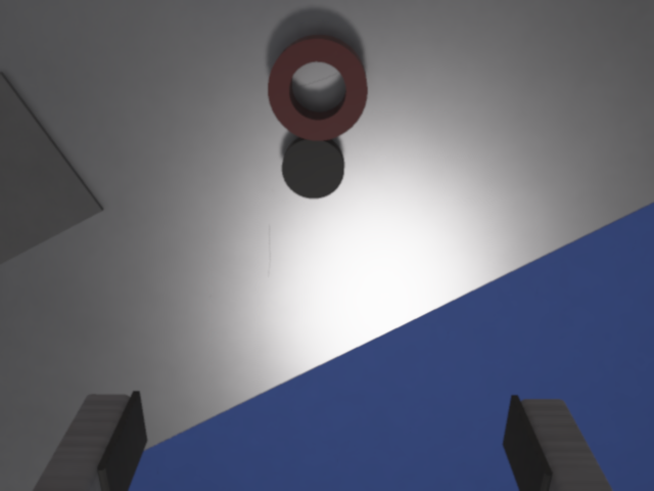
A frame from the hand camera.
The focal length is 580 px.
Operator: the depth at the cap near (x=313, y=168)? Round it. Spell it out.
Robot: Thirty-five centimetres.
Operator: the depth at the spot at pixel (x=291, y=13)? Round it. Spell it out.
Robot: Thirty-three centimetres.
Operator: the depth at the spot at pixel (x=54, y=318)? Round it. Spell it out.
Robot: Forty-two centimetres.
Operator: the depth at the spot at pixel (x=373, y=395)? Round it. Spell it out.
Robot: One hundred sixty-two centimetres.
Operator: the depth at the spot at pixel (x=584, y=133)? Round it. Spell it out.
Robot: Thirty-five centimetres.
